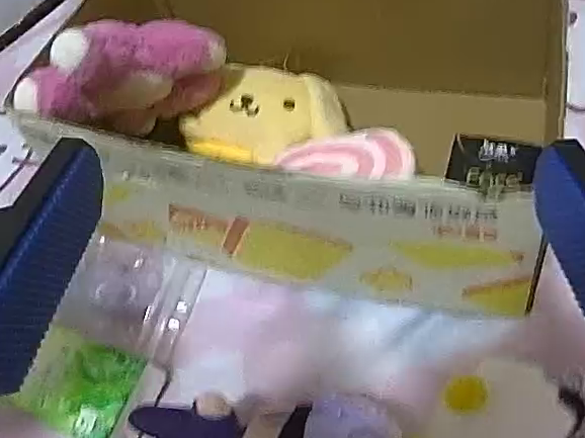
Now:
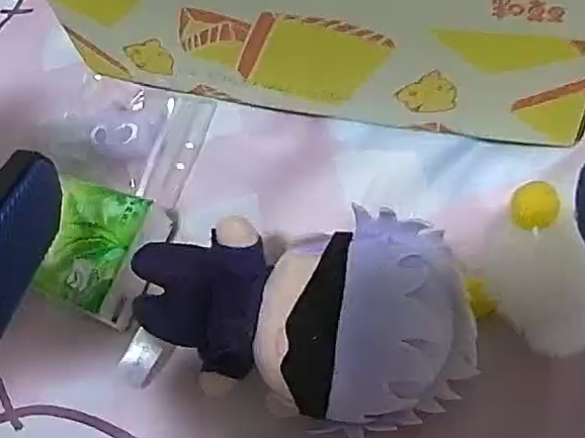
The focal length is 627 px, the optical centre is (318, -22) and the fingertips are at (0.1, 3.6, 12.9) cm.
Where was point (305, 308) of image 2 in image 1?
out of view
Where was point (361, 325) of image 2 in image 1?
out of view
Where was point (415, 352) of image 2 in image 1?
out of view
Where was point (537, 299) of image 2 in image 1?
out of view
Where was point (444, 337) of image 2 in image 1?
out of view
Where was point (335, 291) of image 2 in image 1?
out of view
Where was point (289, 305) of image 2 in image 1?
out of view
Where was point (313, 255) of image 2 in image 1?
[276, 426]
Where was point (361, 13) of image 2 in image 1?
[322, 226]
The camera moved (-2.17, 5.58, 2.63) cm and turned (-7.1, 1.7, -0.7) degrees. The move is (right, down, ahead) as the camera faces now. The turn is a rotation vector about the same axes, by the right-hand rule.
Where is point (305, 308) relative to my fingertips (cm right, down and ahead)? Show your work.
Same point in image 1: out of view, so can't triangulate
Estimated depth ≈ 17.0 cm
Right of the camera ≈ -0.4 cm
Down from the camera ≈ 9.9 cm
Offset = (right, down, depth) - fingertips = (-0.4, 9.9, 17.0) - (0.1, 3.6, 12.9) = (-0.5, 6.3, 4.1) cm
If I closed now, would that point be between the fingertips? no
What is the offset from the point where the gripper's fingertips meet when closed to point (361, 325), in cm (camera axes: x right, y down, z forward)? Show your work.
Same point in image 1: out of view, so can't triangulate
Estimated depth ≈ 16.4 cm
Right of the camera ≈ 1.3 cm
Down from the camera ≈ 10.2 cm
Offset = (right, down, depth) - fingertips = (1.3, 10.2, 16.4) - (0.1, 3.6, 12.9) = (1.2, 6.6, 3.5) cm
If I closed now, would that point be between the fingertips? no
